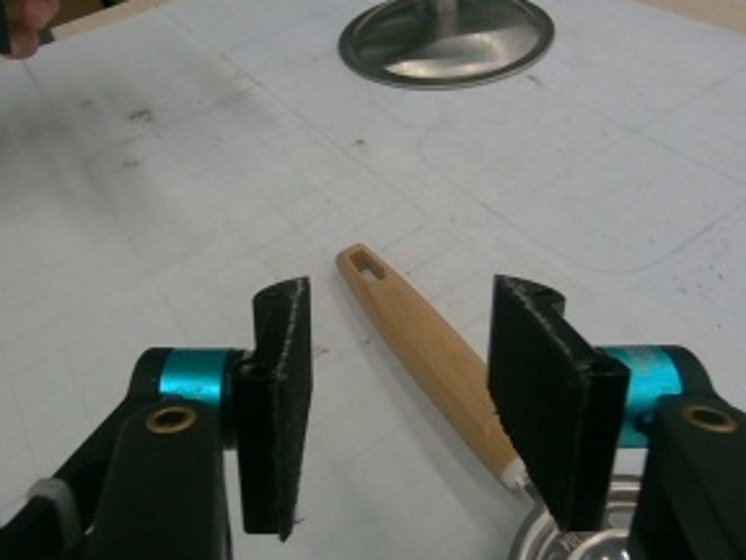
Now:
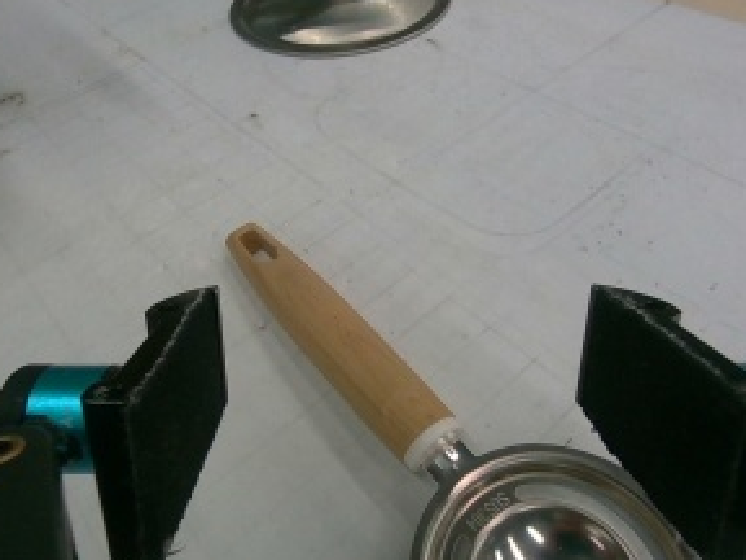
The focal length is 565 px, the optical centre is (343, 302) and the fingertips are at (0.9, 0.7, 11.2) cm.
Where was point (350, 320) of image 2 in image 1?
[454, 342]
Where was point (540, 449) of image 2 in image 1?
[631, 480]
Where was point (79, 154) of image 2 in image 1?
[200, 169]
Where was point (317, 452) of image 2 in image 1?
[415, 461]
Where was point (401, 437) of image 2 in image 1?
[501, 455]
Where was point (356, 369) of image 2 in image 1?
[459, 387]
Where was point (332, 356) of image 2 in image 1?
[436, 373]
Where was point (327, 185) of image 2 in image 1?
[430, 212]
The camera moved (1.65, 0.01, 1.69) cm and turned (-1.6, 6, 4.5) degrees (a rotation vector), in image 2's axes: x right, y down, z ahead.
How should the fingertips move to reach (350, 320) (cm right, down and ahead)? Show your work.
Match in image 1: (454, 342)
Lens distortion: small
With the camera's turn undone = (454, 342) rotated by (1.6, -6, -4.5) degrees = (396, 319)
Parallax in x = 396 - 350 = 46 px
Pixels from centre = 396 - 343 = 53 px
Depth = (focal length * move right - pixels from centre * move ahead) / parallax = (565 * 1.65 - 53 * 1.69) / 46 = (932.25 - 89.57) / 46 = 842.68 / 46 = 18.3 cm
Right of the camera = (x - centre x) * depth / focal length = (350 - 343) * 18.3 / 565 = 0.2 cm
Down from the camera = (y - centre y) * depth / focal length = (320 - 302) * 18.3 / 565 = 0.6 cm
Offset = (right, down, depth) - fingertips = (0.2, 0.6, 18.3) - (0.9, 0.7, 11.2) = (-0.7, -0.1, 7.1) cm
Between the fingers? no
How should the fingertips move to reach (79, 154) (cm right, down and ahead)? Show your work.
Match in image 1: (200, 169)
Lens distortion: small
With the camera's turn undone = (200, 169) rotated by (1.6, -6, -4.5) degrees = (123, 162)
Parallax in x = 123 - 79 = 44 px
Pixels from centre = 123 - 343 = -220 px
Depth = (focal length * move right - pixels from centre * move ahead) / parallax = (565 * 1.65 - (-220) * 1.69) / 44 = (932.25 - (-371.8)) / 44 = 1304.05 / 44 = 29.6 cm
Right of the camera = (x - centre x) * depth / focal length = (79 - 343) * 29.6 / 565 = -13.8 cm
Down from the camera = (y - centre y) * depth / focal length = (154 - 302) * 29.6 / 565 = -7.8 cm
Offset = (right, down, depth) - fingertips = (-13.8, -7.8, 29.6) - (0.9, 0.7, 11.2) = (-14.7, -8.5, 18.4) cm
Between the fingers? no
